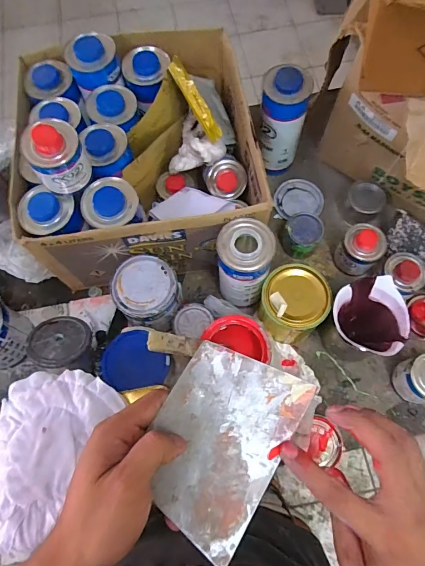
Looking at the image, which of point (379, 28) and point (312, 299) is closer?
point (379, 28)

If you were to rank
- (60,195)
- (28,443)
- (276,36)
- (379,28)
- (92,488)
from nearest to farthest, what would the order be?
(92,488)
(28,443)
(379,28)
(60,195)
(276,36)

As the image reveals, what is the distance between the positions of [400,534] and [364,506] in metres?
0.026

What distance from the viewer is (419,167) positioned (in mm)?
557

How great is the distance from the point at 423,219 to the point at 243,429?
2.100 ft

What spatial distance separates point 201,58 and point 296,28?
178.2cm

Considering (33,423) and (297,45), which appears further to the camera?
(297,45)

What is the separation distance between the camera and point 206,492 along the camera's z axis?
27.1 cm

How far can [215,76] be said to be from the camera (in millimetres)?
739

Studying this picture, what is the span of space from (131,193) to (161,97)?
0.716 ft

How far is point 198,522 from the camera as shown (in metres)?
0.265

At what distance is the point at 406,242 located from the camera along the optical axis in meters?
0.690

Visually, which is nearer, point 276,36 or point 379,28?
point 379,28

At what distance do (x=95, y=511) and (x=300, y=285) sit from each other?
41.8cm

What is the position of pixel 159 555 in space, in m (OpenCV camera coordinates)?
(-0.044, 0.229, 0.310)

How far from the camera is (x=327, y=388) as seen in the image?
2.143 ft

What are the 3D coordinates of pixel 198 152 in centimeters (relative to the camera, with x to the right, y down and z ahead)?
(-2.3, -22.3, 62.7)

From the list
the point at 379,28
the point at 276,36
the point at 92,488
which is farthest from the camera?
the point at 276,36

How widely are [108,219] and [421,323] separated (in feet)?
1.871

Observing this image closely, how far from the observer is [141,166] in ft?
2.025

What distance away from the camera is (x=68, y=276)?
0.660m

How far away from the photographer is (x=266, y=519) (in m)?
0.476

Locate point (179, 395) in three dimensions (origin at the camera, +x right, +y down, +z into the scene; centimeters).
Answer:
(-2.6, 8.7, 28.6)
